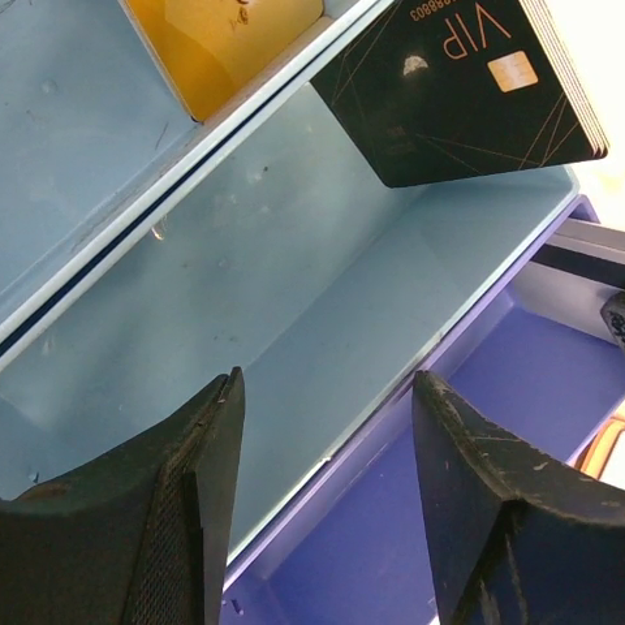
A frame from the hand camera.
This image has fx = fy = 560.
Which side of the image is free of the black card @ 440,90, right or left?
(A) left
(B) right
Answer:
(A)
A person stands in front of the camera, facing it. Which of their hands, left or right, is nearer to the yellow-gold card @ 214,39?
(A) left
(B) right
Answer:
(B)
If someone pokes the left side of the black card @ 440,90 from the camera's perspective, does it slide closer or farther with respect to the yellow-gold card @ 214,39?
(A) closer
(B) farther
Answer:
(B)
